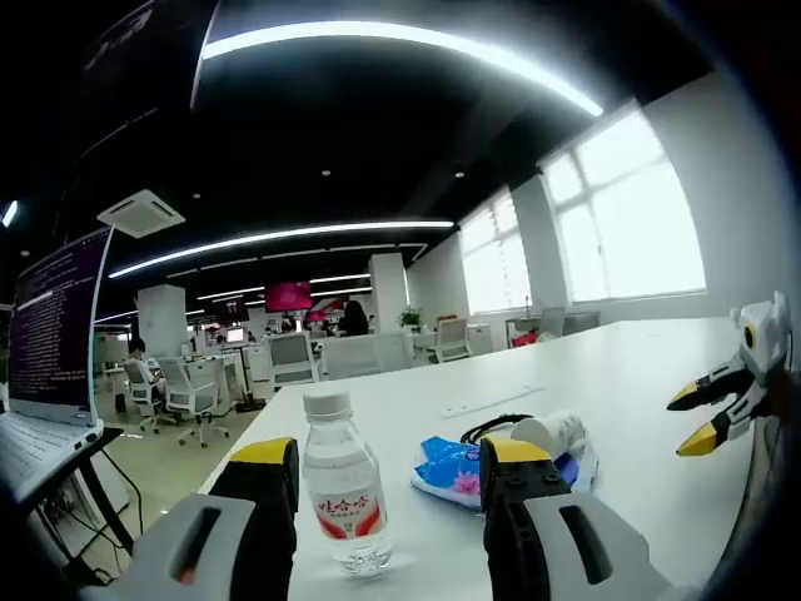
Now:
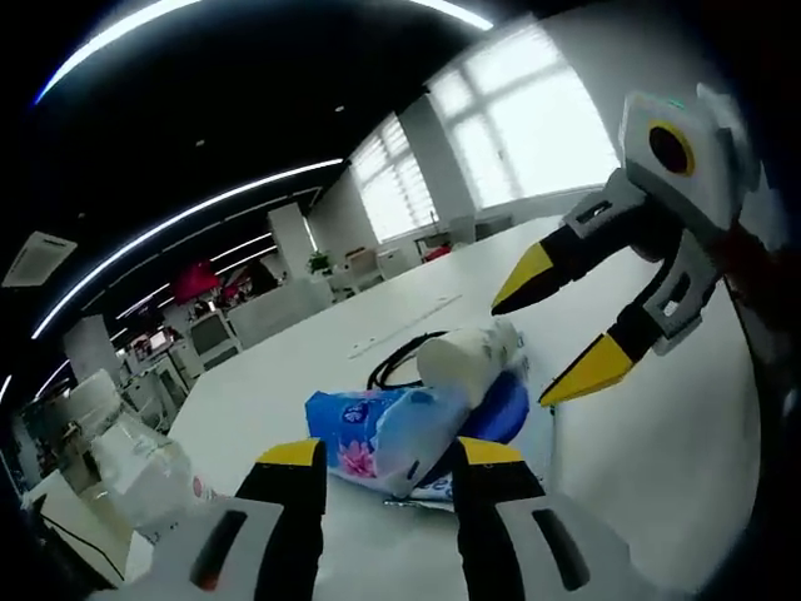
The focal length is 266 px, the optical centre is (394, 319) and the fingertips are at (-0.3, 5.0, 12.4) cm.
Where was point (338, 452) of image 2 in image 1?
[456, 476]
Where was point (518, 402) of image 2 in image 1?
[570, 473]
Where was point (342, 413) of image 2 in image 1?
[464, 453]
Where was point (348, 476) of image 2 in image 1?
[451, 493]
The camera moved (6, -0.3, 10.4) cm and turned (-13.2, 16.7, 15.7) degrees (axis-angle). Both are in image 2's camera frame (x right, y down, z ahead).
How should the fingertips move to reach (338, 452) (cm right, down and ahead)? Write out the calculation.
In image 1: (456, 476)
Lens distortion: too large to triangulate
Depth: about 16.4 cm
Right of the camera: about -3.9 cm
Down from the camera: about 9.2 cm
Offset = (right, down, depth) - fingertips = (-3.9, 9.2, 16.4) - (-0.3, 5.0, 12.4) = (-3.6, 4.2, 4.0) cm
If I closed now, would that point be between the fingertips? no
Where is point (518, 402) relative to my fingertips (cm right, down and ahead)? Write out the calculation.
In image 1: (570, 473)
Lens distortion: too large to triangulate
Depth: about 19.1 cm
Right of the camera: about 10.0 cm
Down from the camera: about 6.7 cm
Offset = (right, down, depth) - fingertips = (10.0, 6.7, 19.1) - (-0.3, 5.0, 12.4) = (10.3, 1.7, 6.7) cm
If I closed now, would that point be between the fingertips? no
